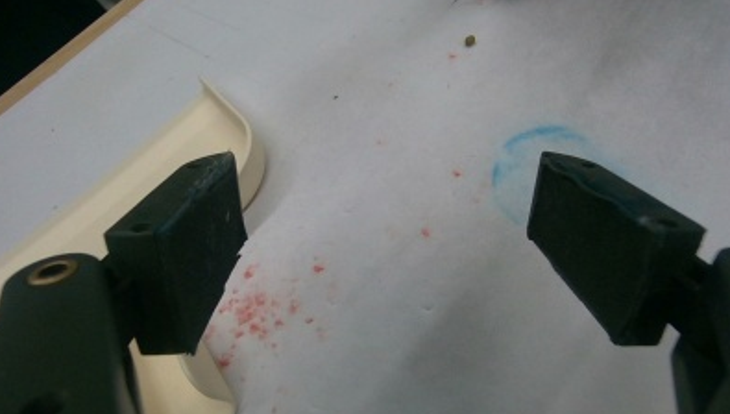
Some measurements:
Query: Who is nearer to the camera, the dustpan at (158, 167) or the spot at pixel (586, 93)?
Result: The spot at pixel (586, 93) is closer.
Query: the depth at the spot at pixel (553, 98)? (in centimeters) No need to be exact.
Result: It's about 17 cm away.
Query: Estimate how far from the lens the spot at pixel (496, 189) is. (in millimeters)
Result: Its depth is about 158 mm.
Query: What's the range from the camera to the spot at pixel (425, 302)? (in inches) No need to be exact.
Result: It's about 6 in away.
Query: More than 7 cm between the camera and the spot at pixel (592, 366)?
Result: yes
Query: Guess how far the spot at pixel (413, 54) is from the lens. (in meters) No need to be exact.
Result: Its depth is about 0.21 m.
